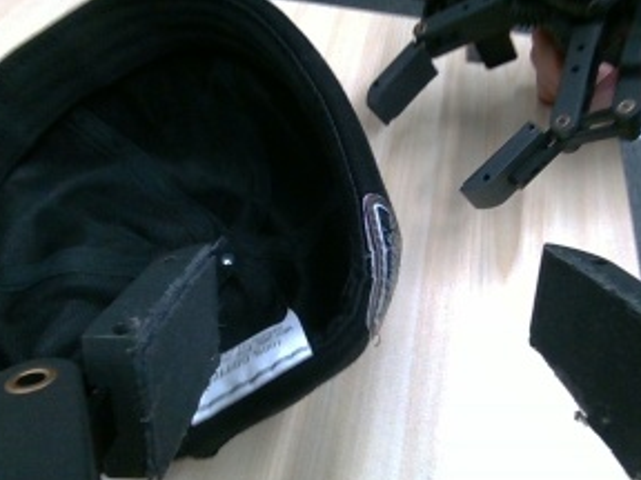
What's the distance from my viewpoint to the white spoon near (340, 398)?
I don't see any white spoon in this image.
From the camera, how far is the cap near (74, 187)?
0.229 m
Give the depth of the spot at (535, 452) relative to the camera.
0.190 m
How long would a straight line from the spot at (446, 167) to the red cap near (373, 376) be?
No red cap in view, so I can't say.
